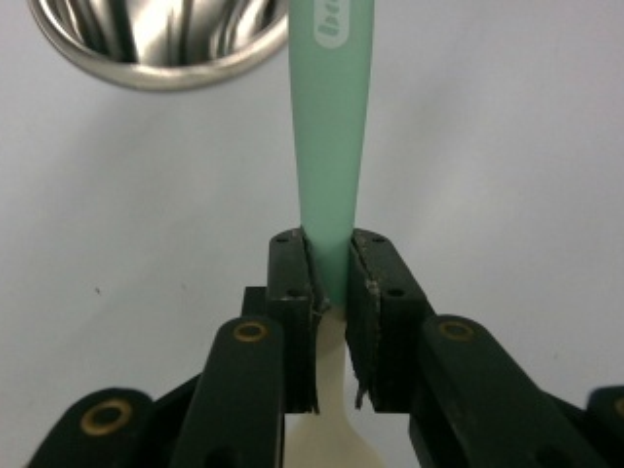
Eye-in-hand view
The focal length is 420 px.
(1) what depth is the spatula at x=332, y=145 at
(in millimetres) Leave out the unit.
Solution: 78
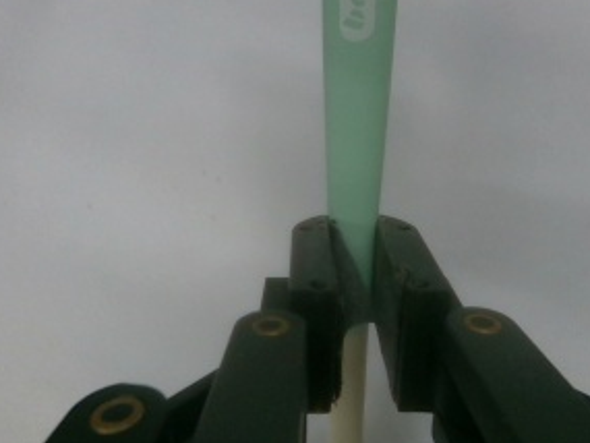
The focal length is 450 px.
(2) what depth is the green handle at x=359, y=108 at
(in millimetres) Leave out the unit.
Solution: 82
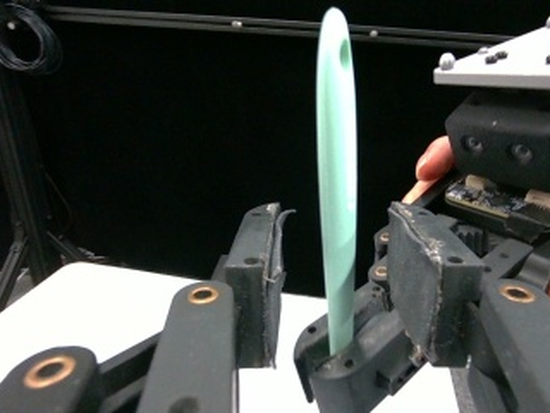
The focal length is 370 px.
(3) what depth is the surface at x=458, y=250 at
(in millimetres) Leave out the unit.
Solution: 75
